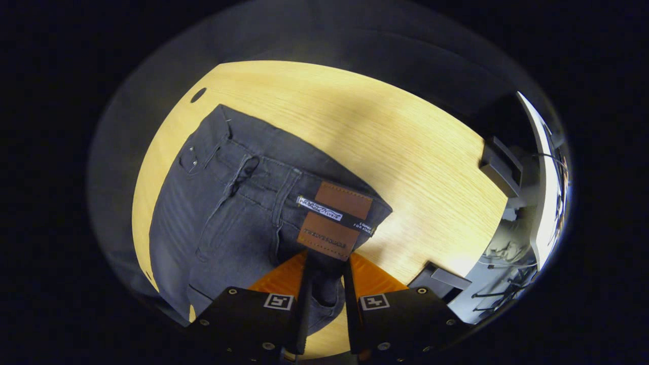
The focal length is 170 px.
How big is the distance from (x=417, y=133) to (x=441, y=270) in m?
0.179

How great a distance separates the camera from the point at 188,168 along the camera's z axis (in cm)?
18.3

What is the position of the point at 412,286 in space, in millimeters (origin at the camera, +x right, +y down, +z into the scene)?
(93, 121, 122)

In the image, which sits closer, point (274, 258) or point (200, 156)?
point (274, 258)

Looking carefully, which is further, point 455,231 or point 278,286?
point 455,231

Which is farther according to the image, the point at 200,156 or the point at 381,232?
the point at 200,156

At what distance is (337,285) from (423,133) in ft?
0.677

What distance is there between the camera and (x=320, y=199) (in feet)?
0.451

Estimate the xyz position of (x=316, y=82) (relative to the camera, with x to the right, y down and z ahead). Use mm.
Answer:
(-13, -168, 188)

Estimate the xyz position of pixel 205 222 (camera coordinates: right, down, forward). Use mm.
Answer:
(-152, 51, 160)

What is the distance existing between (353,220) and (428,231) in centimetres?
8.6

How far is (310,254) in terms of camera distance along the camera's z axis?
13.2 centimetres

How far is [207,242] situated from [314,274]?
14.1 cm

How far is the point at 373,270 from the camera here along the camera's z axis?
0.332ft

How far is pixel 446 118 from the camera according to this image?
0.156 m

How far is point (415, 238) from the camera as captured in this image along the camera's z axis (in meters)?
0.138

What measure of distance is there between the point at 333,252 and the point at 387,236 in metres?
0.055

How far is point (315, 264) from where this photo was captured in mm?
129

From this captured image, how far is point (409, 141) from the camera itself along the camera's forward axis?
0.156 m

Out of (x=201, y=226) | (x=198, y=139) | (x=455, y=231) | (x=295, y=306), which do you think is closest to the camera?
(x=295, y=306)

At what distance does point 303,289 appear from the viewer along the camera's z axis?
82 mm

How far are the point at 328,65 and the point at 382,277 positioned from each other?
1.040 ft

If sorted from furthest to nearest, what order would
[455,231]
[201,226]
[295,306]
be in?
[201,226]
[455,231]
[295,306]
